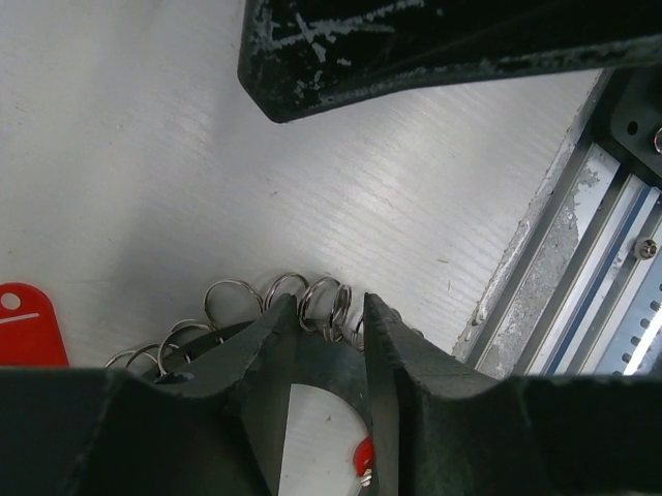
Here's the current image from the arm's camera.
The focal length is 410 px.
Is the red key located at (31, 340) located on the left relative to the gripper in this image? Yes.
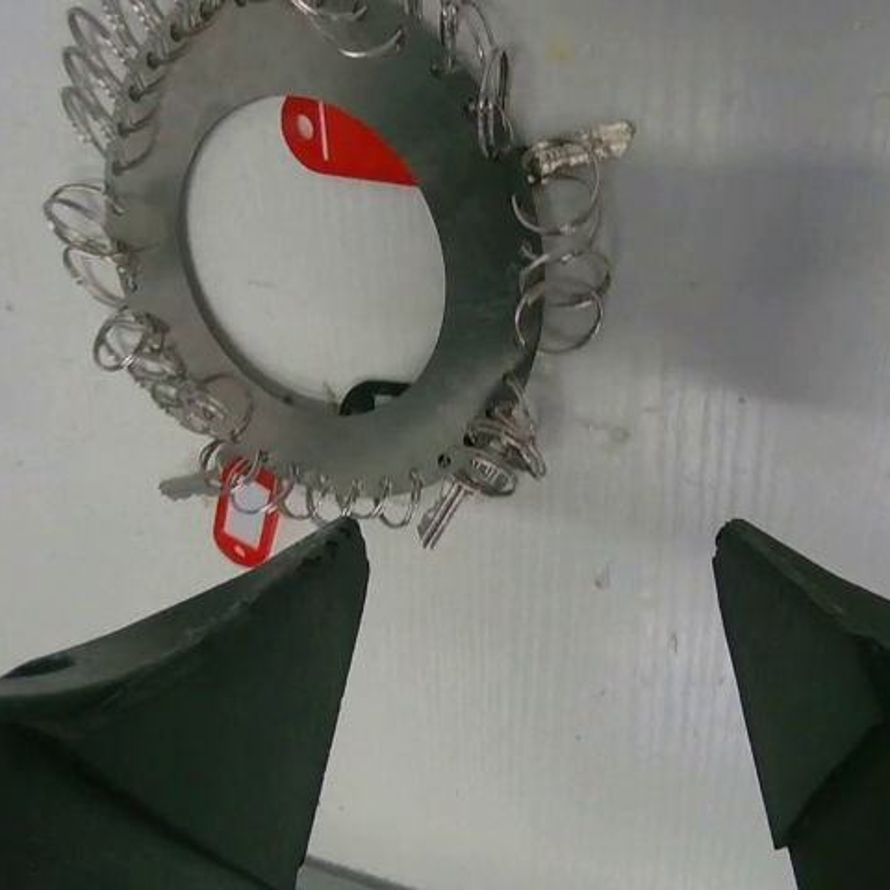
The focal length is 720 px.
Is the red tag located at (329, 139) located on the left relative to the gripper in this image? Yes.
